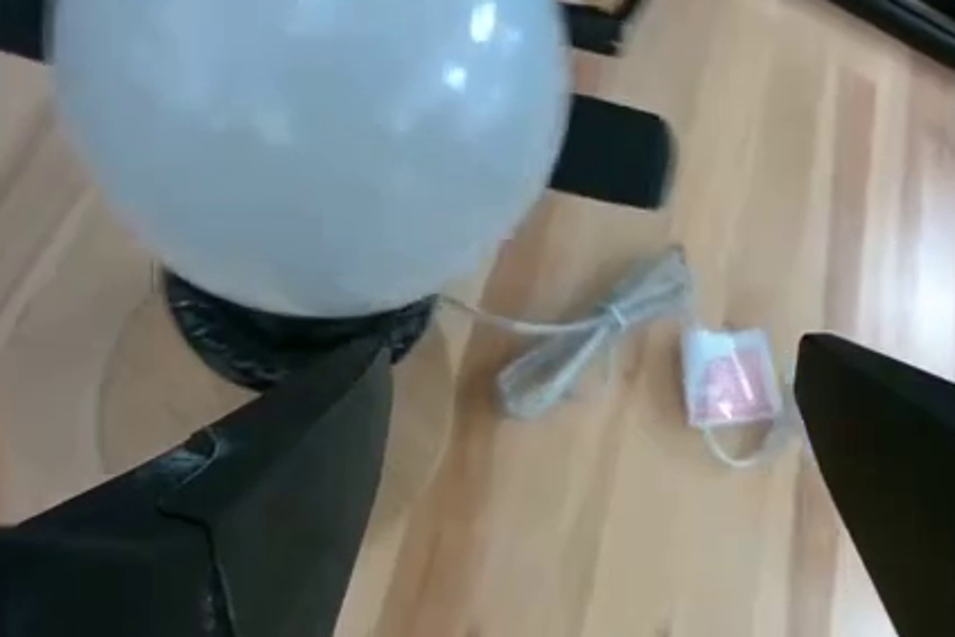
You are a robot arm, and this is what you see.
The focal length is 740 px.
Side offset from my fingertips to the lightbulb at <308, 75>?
4 cm left.
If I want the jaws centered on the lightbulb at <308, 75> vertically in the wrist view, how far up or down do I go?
4 cm up.
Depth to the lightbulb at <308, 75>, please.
9 cm.
